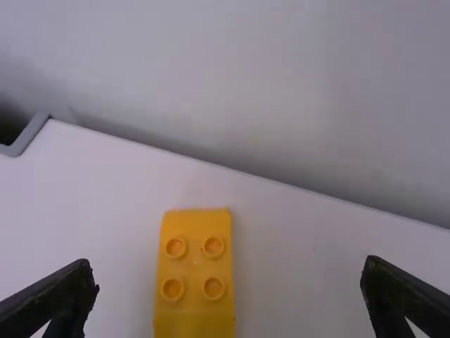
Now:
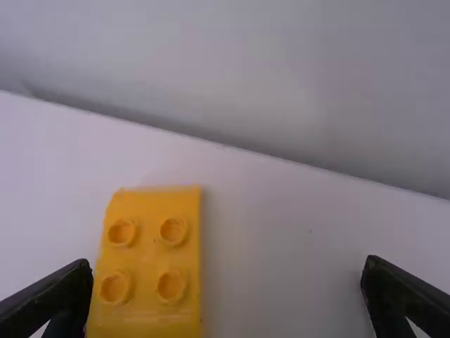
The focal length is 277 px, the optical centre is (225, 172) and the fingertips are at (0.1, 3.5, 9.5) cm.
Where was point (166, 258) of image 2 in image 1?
[209, 267]
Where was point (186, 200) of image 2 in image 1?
[222, 222]
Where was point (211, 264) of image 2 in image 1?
[238, 271]
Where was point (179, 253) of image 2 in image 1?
[218, 263]
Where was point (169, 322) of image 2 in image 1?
[214, 314]
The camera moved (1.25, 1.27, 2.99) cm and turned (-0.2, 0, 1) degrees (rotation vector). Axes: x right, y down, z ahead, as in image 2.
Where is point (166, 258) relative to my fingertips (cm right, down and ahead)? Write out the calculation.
Same point in image 1: (209, 267)
Lens distortion: small
Without the rotation = (209, 267) rotated by (0.2, 0, -1) degrees = (211, 266)
Disparity in x = 211 − 166 = 45 px
Pixels from centre = 211 − 225 = -14 px
Depth = (focal length × move right − pixels from centre × move ahead) / disparity = (277 × 1.25 − (-14) × 2.99) / 45 = (346.25 − (-41.86)) / 45 = 388.11 / 45 = 8.6 cm
Right of the camera = (x − centre x) × depth / focal length = (166 − 225) × 8.6 / 277 = -1.8 cm
Down from the camera = (y − centre y) × depth / focal length = (258 − 172) × 8.6 / 277 = 2.7 cm
Offset = (right, down, depth) − fingertips = (-1.8, 2.7, 8.6) − (0.1, 3.5, 9.5) = (-1.9, -0.8, -0.9) cm
Would the fingertips close on that exact spot? maybe
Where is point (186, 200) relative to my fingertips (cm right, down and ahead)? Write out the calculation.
Same point in image 1: (222, 222)
Lens distortion: small
Without the rotation = (222, 222) rotated by (0.2, 0, -1) degrees = (223, 221)
Disparity in x = 223 − 186 = 37 px
Pixels from centre = 223 − 225 = -2 px
Depth = (focal length × move right − pixels from centre × move ahead) / disparity = (277 × 1.25 − (-2) × 2.99) / 37 = (346.25 − (-5.98)) / 37 = 352.23 / 37 = 9.5 cm
Right of the camera = (x − centre x) × depth / focal length = (186 − 225) × 9.5 / 277 = -1.3 cm
Down from the camera = (y − centre y) × depth / focal length = (200 − 172) × 9.5 / 277 = 1.0 cm
Offset = (right, down, depth) − fingertips = (-1.3, 1.0, 9.5) − (0.1, 3.5, 9.5) = (-1.4, -2.5, 0.0) cm
Would the fingertips close on that exact spot? no
